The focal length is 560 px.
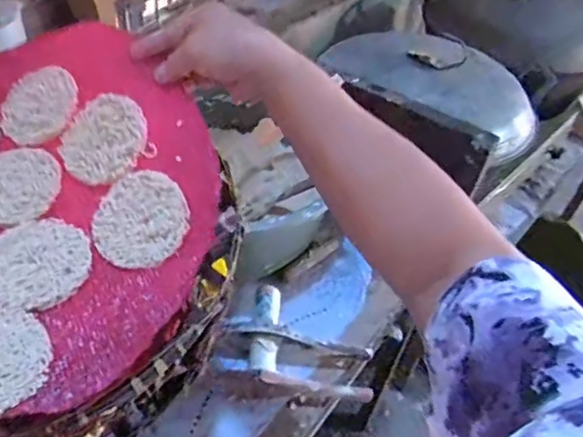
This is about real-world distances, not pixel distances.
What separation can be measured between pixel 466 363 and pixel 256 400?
42.7cm

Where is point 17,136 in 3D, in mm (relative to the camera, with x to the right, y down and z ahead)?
(-250, -75, 491)

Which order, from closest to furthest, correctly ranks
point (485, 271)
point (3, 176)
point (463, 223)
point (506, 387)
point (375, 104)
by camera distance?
point (506, 387)
point (485, 271)
point (463, 223)
point (3, 176)
point (375, 104)

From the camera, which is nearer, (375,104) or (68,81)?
(68,81)

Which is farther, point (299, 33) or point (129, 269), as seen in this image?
point (299, 33)

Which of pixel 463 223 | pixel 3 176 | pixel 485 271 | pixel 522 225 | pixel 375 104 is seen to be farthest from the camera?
pixel 522 225

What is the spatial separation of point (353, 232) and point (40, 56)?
351 mm

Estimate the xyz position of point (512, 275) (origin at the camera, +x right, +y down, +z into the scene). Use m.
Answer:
(0.126, 0.033, 0.342)

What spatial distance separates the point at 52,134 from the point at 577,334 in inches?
16.51

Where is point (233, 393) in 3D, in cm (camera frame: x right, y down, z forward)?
(-7.5, 22.1, 71.0)

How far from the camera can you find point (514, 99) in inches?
43.58

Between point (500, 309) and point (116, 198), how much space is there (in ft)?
0.94

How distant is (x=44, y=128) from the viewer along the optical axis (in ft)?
1.59

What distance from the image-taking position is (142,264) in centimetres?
41.4

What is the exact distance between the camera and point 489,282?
0.34 meters

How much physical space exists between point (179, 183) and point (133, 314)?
0.10 metres

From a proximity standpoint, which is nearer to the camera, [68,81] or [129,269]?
[129,269]

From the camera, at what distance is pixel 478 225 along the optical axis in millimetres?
386

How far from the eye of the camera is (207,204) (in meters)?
0.42

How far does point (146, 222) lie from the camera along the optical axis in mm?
424

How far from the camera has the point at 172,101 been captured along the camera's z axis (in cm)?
45.3

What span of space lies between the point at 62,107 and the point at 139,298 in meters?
0.20

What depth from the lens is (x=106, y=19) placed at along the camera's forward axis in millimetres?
917
